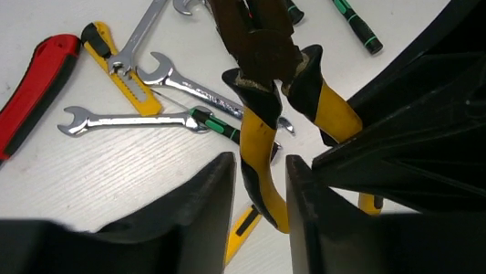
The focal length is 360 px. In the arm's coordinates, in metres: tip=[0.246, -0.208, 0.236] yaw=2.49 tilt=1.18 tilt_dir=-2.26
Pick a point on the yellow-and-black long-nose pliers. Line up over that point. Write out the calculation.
Yellow-and-black long-nose pliers: at (255, 33)
Where the gripper would land: (260, 161)
Error right in the image ≈ -0.005 m
Error up in the image ≈ 0.028 m
Image right, in the arm's axes = (cos(yaw), sin(yaw)) = (cos(2.49), sin(2.49)) = (-0.795, 0.606)
Image up, in the arm's axes = (-sin(yaw), cos(yaw)) = (-0.606, -0.795)
Move = error right · image right + error up · image up = -0.005 · (-0.795, 0.606) + 0.028 · (-0.606, -0.795) = (-0.013, -0.025) m
Goal = tip + move = (0.246, -0.208) + (-0.013, -0.025) = (0.233, -0.233) m
Length of the move = √((-0.013)² + (-0.025)²) = 0.028 m
Lined up before the move (within 0.02 m)? 0.028 ≥ 0.02, so no
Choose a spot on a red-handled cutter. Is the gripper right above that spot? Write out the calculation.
Red-handled cutter: at (55, 56)
Where the gripper would land: (260, 161)
Error right in the image ≈ -0.202 m
Error up in the image ≈ 0.140 m
Image right, in the arm's axes = (cos(yaw), sin(yaw)) = (cos(2.49), sin(2.49)) = (-0.795, 0.606)
Image up, in the arm's axes = (-sin(yaw), cos(yaw)) = (-0.606, -0.795)
Move = error right · image right + error up · image up = -0.202 · (-0.795, 0.606) + 0.140 · (-0.606, -0.795) = (0.076, -0.234) m
Goal = tip + move = (0.246, -0.208) + (0.076, -0.234) = (0.322, -0.442) m
Length of the move = √(0.076² + (-0.234)²) = 0.246 m
Lined up (within 0.02 m)? 0.246 ≥ 0.02, so no
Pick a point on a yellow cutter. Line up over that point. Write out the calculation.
Yellow cutter: at (98, 41)
Where the gripper would land: (260, 161)
Error right in the image ≈ -0.165 m
Error up in the image ≈ 0.162 m
Image right, in the arm's axes = (cos(yaw), sin(yaw)) = (cos(2.49), sin(2.49)) = (-0.795, 0.606)
Image up, in the arm's axes = (-sin(yaw), cos(yaw)) = (-0.606, -0.795)
Move = error right · image right + error up · image up = -0.165 · (-0.795, 0.606) + 0.162 · (-0.606, -0.795) = (0.033, -0.229) m
Goal = tip + move = (0.246, -0.208) + (0.033, -0.229) = (0.279, -0.437) m
Length of the move = √(0.033² + (-0.229)²) = 0.231 m
Lined up before the move (within 0.02 m)? 0.231 ≥ 0.02, so no
